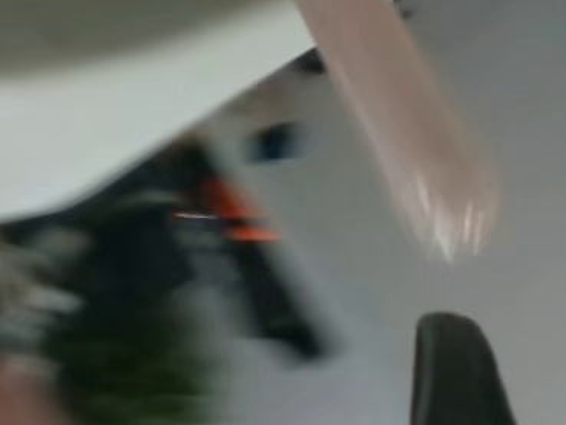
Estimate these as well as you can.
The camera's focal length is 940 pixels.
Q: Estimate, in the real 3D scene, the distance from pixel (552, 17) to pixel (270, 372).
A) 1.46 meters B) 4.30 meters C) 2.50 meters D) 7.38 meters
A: A
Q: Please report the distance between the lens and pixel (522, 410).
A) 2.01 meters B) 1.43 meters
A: B
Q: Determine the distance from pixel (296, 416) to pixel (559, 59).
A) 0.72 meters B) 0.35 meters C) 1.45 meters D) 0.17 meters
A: C
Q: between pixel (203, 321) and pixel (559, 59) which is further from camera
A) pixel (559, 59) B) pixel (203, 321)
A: B
